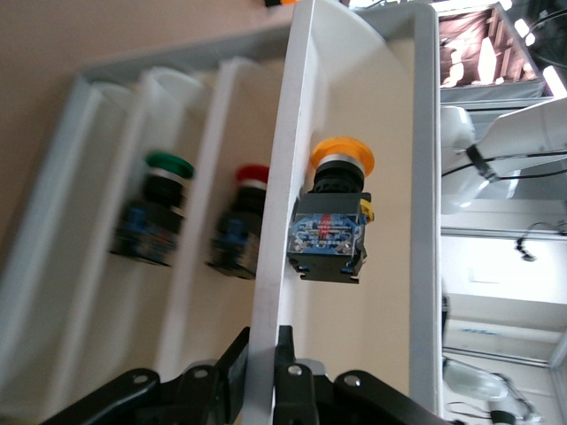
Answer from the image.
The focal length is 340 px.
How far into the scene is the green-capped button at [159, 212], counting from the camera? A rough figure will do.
0.24 m.

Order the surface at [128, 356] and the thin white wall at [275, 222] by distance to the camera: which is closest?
The thin white wall at [275, 222].

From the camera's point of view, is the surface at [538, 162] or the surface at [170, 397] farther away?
The surface at [538, 162].

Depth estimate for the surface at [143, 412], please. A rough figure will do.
0.10 m.

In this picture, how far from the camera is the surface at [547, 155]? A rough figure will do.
0.62 m.

